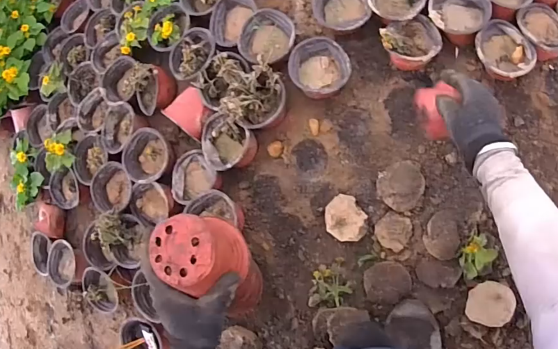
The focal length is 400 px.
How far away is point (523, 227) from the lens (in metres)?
0.340

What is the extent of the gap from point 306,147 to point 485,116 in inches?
12.86

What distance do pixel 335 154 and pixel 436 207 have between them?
0.614 ft

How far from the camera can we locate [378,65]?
654 mm

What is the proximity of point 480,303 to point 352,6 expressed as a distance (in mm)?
542

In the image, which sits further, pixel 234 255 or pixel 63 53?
pixel 63 53

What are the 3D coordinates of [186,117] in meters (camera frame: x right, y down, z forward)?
(-0.168, -0.100, 0.693)

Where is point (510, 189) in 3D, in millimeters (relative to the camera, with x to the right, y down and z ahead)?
(244, 16, 367)

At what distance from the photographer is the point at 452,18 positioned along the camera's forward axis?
57.4 cm

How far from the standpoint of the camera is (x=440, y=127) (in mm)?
489

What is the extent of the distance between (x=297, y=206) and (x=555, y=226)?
0.425 metres

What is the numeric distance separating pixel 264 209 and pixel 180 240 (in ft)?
1.079

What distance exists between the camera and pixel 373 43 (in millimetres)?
659

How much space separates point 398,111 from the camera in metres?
0.633

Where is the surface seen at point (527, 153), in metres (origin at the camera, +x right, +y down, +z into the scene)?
(0.397, -0.036, 0.547)

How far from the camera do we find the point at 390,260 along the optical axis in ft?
1.943

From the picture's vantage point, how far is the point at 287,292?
665 mm

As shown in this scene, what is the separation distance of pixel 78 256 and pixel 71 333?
0.204 m

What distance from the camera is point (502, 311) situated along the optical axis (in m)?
0.487
